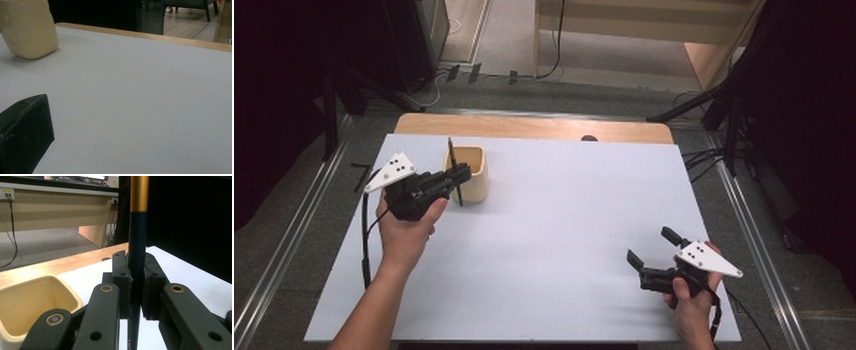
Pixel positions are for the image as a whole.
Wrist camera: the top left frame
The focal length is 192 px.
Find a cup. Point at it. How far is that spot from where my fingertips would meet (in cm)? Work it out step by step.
Where the fingertips would meet: pixel (148, 116), depth ~ 11.2 cm
Cup: pixel (28, 26), depth ~ 34.8 cm
Ahead = object depth - fingertip depth = 34.8 - 11.2 = 23.6 cm
Right of the fingertips ~ -20.1 cm
Down from the fingertips ~ -15.0 cm
Total distance = sqrt(ahead**2 + right**2 + down**2) = sqrt(23.6**2 + (-20.1)**2 + (-15.0)**2) = 34.4 cm
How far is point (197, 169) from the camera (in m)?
0.170
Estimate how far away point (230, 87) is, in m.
0.269
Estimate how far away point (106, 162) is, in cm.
18.2
